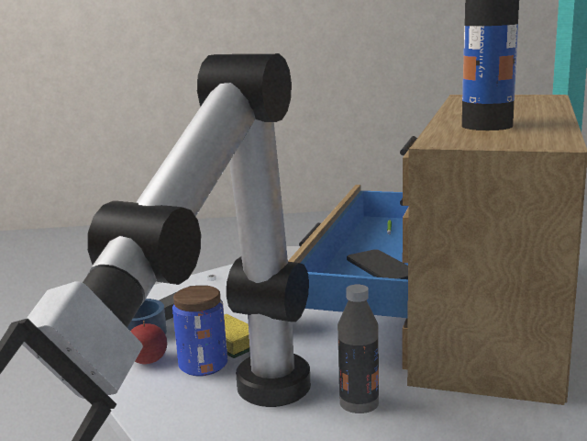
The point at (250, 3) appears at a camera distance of 153.3 inches.
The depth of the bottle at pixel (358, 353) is 37.8 inches.
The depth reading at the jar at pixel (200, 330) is 42.4 inches.
